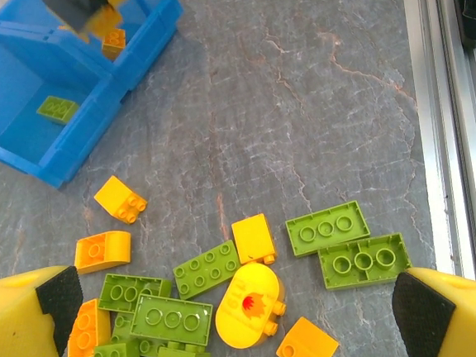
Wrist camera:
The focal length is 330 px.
Suppose the bigger green brick at [216, 266] stays put and the lime green brick at [59, 111] is blown away from it. Would the lime green brick at [59, 111] drift to the right in the photo?
=> no
First claim: the lime green brick at [59, 111] is nearer the camera than the bigger green brick at [216, 266]. Second claim: the bigger green brick at [216, 266] is nearer the camera than the lime green brick at [59, 111]. Which is false, the first claim or the second claim?
=> the first claim
A crop window is centered on the lime green brick at [59, 111]. To re-center it on the bigger green brick at [216, 266], which way should it slide, left or right?
=> right
Would the bigger green brick at [216, 266] lead if the lime green brick at [59, 111] and the bigger green brick at [216, 266] got reeled in toward the camera together?
=> yes
